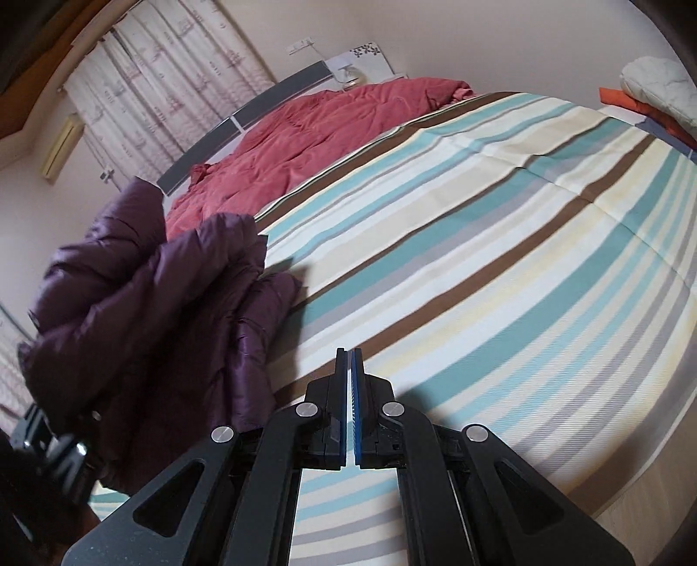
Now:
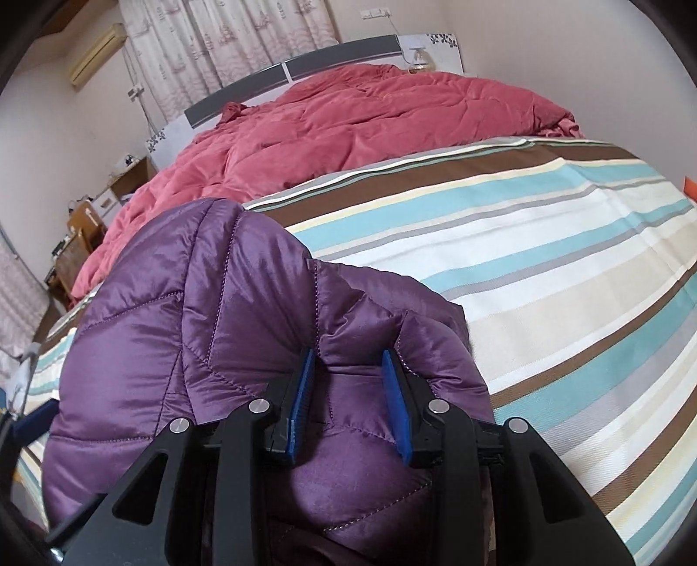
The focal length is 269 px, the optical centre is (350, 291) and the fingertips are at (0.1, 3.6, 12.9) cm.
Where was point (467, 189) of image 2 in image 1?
[344, 182]
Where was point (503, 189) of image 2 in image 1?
[368, 171]
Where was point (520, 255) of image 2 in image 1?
[365, 208]
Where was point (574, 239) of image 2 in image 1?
[410, 182]
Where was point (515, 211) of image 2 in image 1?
[371, 183]
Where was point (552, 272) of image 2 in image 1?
[385, 208]
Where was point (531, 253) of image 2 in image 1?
[373, 203]
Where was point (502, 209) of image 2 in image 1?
[361, 186]
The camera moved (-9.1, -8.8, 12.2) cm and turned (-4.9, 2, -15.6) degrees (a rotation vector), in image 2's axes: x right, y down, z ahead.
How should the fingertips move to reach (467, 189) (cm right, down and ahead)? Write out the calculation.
In image 1: (344, 182)
Lens distortion: too large to triangulate
Estimated depth: about 23.6 cm
Right of the camera: about 11.6 cm
Down from the camera: about -10.2 cm
Offset = (right, down, depth) - fingertips = (11.6, -10.2, 23.6) - (0.1, 3.6, 12.9) = (11.5, -13.8, 10.7) cm
Between the fingers? no
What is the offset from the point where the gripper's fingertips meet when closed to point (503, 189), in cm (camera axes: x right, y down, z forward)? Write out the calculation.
In image 1: (368, 171)
Lens distortion: too large to triangulate
Estimated depth: about 22.3 cm
Right of the camera: about 15.3 cm
Down from the camera: about -10.2 cm
Offset = (right, down, depth) - fingertips = (15.3, -10.2, 22.3) - (0.1, 3.6, 12.9) = (15.2, -13.8, 9.4) cm
Between the fingers? no
